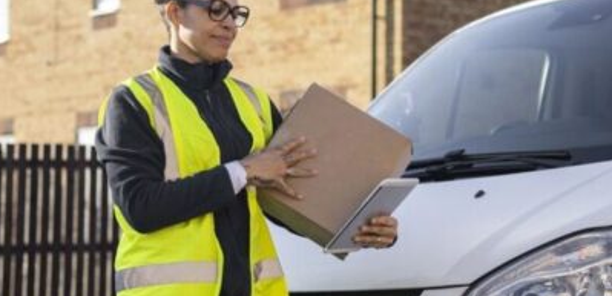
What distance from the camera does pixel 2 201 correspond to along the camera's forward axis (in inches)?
584

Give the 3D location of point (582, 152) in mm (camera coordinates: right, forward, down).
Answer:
(757, 4544, 13)

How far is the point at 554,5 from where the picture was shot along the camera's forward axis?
19.1 ft

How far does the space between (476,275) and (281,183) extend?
1.79ft

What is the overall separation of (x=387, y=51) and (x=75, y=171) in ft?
23.2

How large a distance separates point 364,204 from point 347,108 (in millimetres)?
265

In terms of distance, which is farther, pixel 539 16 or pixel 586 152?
pixel 539 16

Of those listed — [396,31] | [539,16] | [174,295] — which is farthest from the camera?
[396,31]

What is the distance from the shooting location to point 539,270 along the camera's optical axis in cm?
409

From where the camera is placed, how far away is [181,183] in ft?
12.7

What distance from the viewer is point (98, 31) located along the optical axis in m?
26.8

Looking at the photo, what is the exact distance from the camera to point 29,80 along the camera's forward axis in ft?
93.9

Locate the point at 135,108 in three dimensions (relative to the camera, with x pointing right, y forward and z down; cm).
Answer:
(-42, 398, -10)

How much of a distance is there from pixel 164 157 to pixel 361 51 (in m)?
18.0

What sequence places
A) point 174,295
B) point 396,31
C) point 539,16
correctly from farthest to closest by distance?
1. point 396,31
2. point 539,16
3. point 174,295

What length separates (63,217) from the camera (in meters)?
15.4

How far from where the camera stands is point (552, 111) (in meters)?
5.18

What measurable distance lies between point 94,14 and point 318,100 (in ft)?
75.5

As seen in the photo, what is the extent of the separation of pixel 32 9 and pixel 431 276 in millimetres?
24887

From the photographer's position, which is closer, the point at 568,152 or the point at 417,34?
the point at 568,152

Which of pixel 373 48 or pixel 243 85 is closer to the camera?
pixel 243 85

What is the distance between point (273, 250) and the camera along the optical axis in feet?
13.8

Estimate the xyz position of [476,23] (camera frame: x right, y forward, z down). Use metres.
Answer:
(0.63, 6.15, -0.46)
